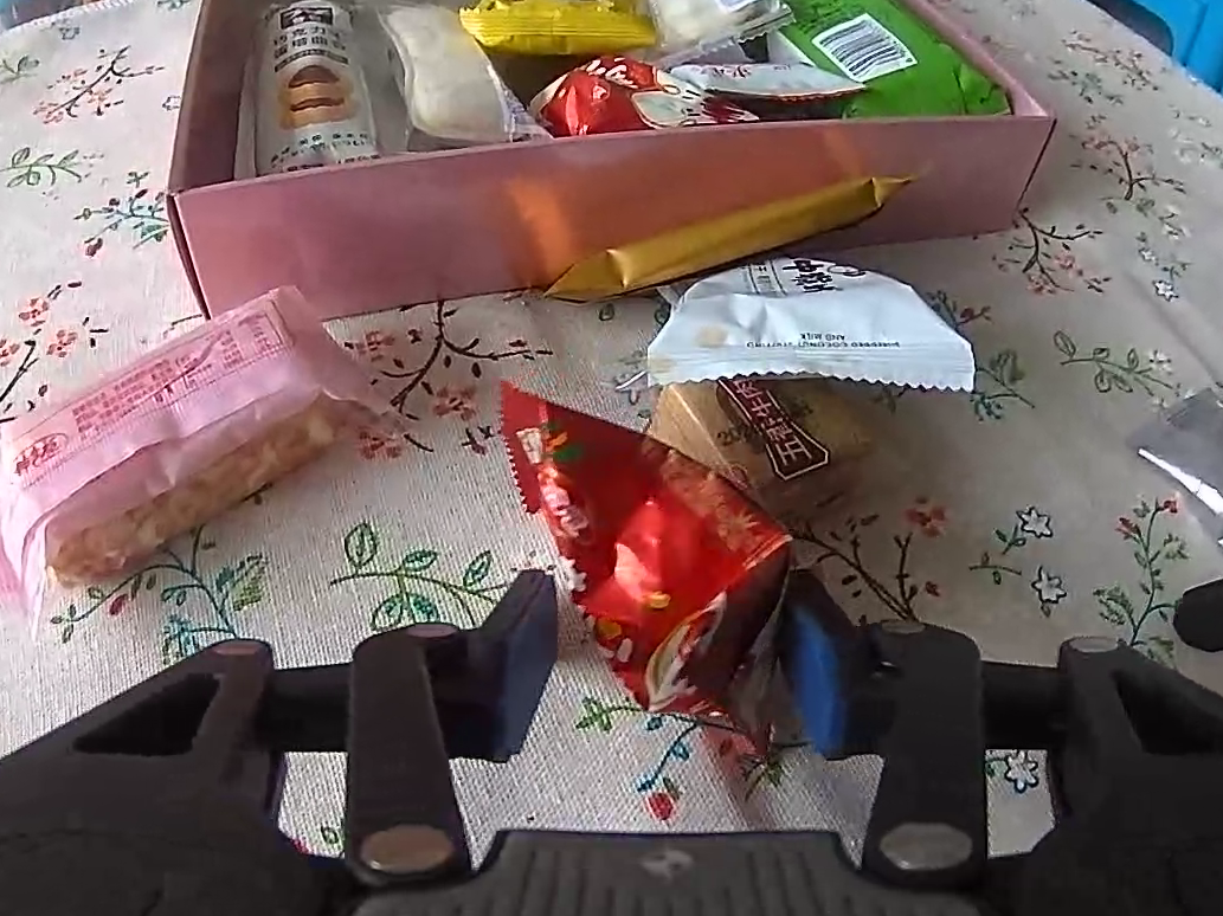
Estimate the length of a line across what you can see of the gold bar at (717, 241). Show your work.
Physical size ≈ 9.2 cm
Edge pixels: (545, 292), (899, 189)
Size in pixels = √((899 - 545)² + (292 - 189)²) = 369 px
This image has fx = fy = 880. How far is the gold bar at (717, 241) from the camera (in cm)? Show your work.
Depth = focal length · physical size / size in pixels = 880 · 9.2 / 369 = 21.9 cm
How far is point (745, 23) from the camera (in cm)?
26.9
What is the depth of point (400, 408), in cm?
19.6
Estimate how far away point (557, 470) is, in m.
0.143
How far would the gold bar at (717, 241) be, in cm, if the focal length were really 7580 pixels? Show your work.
Depth = focal length · physical size / size in pixels = 7580 · 9.2 / 369 = 189.0 cm
